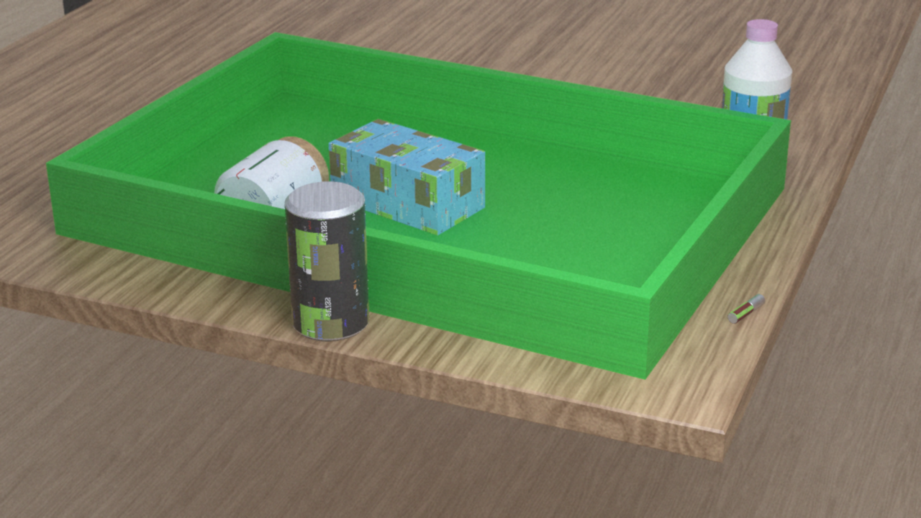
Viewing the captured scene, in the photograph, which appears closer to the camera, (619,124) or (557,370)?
(557,370)

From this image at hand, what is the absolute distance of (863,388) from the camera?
2422 millimetres

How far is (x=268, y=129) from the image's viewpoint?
172.2cm

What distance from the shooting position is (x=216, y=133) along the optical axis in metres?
1.698

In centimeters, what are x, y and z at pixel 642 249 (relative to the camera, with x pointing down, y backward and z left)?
(-0.9, -146.4, -17.0)

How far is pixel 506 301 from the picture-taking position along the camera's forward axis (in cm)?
129.8

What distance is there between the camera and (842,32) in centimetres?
199.3

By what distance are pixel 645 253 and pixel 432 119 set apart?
1.208ft

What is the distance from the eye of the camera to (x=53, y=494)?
2194 mm

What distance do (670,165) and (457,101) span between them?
0.247 metres

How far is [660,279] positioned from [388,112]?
22.51 inches

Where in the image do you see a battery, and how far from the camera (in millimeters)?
[746,309], 1352 millimeters

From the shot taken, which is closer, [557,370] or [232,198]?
[557,370]

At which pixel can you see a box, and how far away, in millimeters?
(411, 175), 1482 millimeters

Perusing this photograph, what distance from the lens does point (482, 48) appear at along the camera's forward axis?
1.950 m

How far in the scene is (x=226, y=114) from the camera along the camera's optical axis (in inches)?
67.21

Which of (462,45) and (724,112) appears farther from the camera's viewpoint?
(462,45)

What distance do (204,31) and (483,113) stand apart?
0.495 meters

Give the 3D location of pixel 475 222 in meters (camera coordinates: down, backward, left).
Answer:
(-0.035, -1.516, -0.015)
